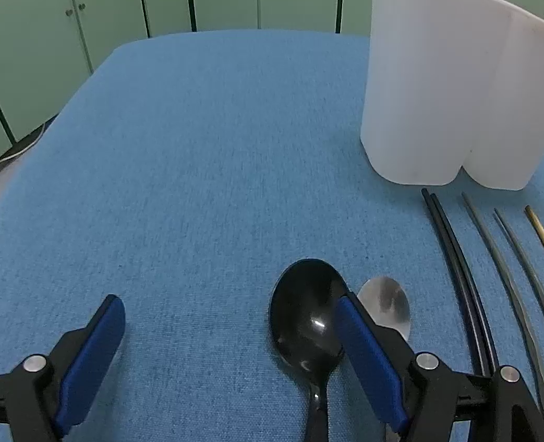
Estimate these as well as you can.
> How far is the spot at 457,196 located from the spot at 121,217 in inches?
8.0
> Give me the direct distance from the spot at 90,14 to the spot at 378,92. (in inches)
57.8
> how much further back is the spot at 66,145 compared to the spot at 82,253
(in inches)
2.4
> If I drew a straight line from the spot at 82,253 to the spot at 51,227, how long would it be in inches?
1.3
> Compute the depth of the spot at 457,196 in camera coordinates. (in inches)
7.1
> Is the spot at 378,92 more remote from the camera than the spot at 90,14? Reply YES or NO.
NO
